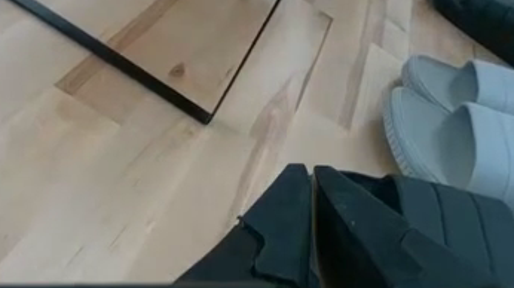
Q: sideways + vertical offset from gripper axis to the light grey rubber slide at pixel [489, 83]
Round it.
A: right by 18 centimetres / down by 7 centimetres
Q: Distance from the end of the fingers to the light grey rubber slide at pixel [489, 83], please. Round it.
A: 36 centimetres
